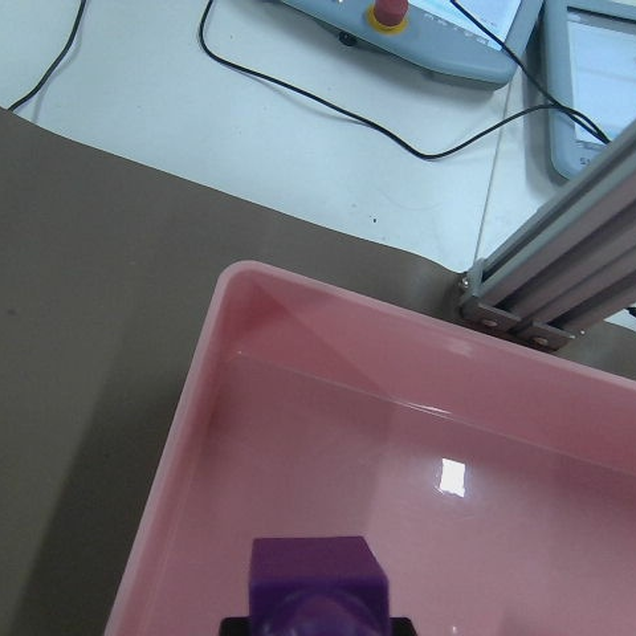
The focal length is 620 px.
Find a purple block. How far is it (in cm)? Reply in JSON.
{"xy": [313, 586], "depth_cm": 14.1}
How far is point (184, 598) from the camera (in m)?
0.307
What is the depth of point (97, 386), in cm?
33.8
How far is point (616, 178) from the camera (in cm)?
24.3
